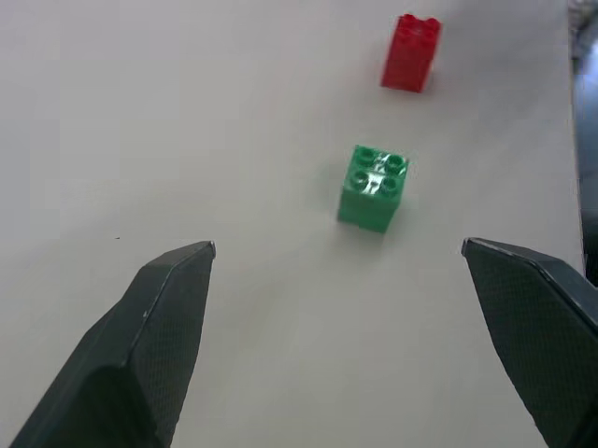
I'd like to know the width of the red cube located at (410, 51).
~3 cm

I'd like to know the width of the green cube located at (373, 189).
~3 cm

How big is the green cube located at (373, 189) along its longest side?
~5 cm

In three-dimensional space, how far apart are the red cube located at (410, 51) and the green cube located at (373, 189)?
~12 cm

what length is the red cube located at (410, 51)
~5 cm

